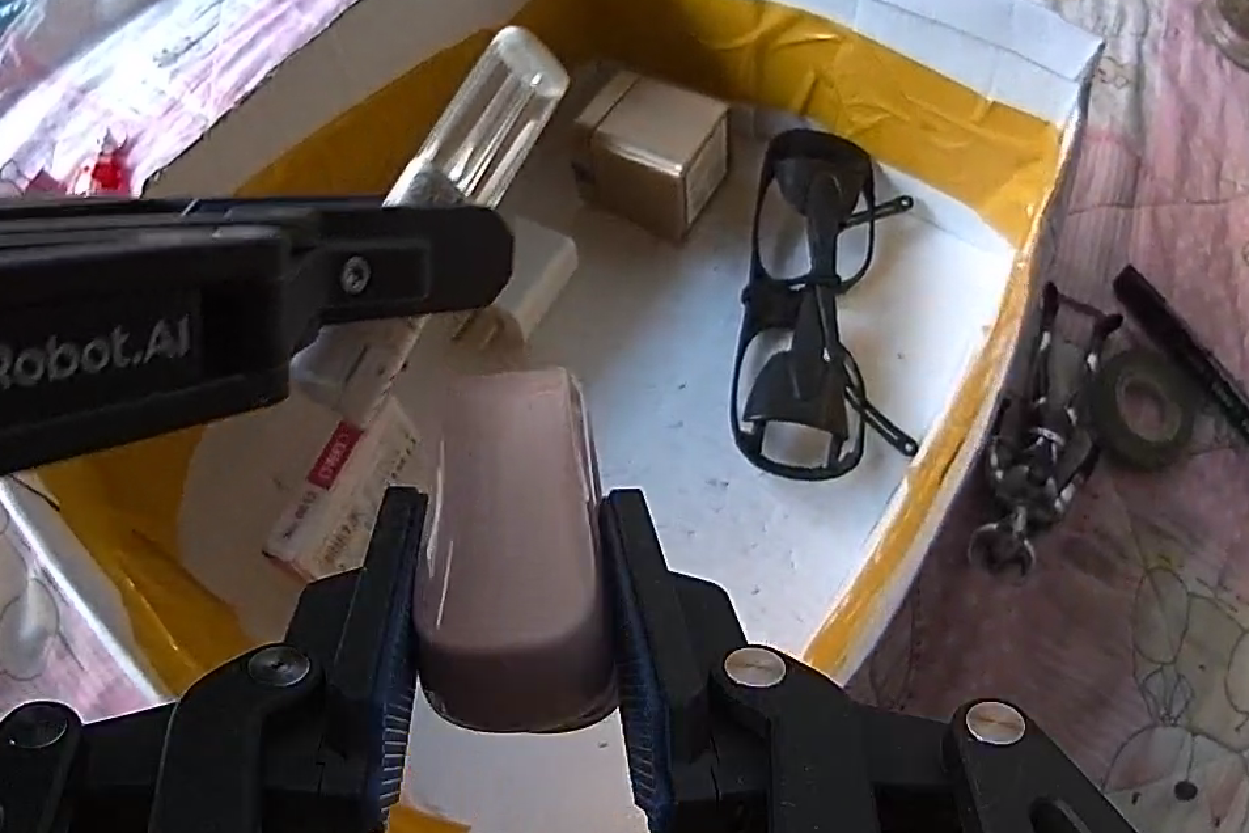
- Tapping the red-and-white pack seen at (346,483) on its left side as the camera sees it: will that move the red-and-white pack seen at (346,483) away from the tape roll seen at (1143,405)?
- no
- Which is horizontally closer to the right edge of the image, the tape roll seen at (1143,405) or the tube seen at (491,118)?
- the tape roll
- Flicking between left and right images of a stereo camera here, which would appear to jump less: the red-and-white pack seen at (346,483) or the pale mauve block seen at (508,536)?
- the red-and-white pack
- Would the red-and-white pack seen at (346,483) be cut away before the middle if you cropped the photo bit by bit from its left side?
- yes
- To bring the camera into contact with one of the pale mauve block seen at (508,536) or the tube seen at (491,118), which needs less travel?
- the pale mauve block
